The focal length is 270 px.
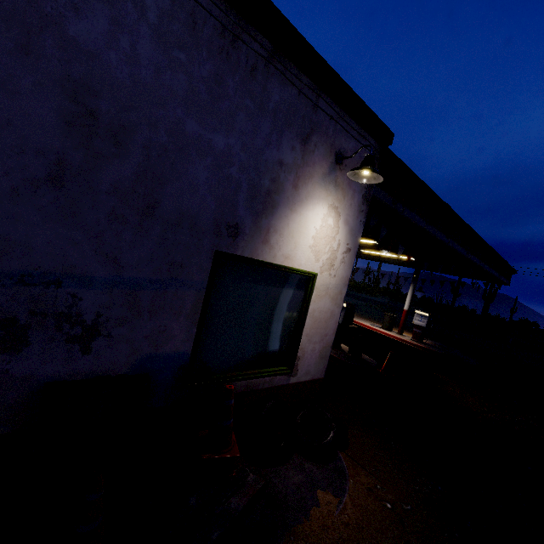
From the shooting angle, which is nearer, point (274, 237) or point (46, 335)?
point (46, 335)

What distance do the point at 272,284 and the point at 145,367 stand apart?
1753mm

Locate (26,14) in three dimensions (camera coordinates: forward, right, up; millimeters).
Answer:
(1764, -1590, 1667)

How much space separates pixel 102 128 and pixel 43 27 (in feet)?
2.08

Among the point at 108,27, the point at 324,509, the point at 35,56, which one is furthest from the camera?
the point at 324,509

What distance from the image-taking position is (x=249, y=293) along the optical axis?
3.42 meters

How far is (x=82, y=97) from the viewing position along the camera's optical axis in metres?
2.02

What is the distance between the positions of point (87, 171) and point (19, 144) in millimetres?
403

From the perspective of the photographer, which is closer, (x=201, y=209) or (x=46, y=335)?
(x=46, y=335)

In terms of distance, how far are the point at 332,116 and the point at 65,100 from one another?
294 centimetres

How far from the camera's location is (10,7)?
5.63 feet

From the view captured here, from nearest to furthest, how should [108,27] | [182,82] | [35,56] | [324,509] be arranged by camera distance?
1. [35,56]
2. [108,27]
3. [182,82]
4. [324,509]

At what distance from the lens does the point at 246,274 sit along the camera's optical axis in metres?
3.34

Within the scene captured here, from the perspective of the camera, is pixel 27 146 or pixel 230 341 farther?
pixel 230 341

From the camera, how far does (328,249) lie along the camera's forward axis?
4.14 meters

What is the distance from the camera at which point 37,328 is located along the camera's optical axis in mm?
2119

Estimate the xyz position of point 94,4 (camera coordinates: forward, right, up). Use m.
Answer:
(1.96, -1.28, 1.92)

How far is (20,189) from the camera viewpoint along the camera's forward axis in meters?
1.91

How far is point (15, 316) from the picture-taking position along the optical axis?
202cm

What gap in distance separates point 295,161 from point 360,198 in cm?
153

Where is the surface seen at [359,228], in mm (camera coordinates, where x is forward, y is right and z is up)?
(4543, 1469, 731)

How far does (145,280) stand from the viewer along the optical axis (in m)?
2.55

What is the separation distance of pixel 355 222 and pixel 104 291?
3.63m
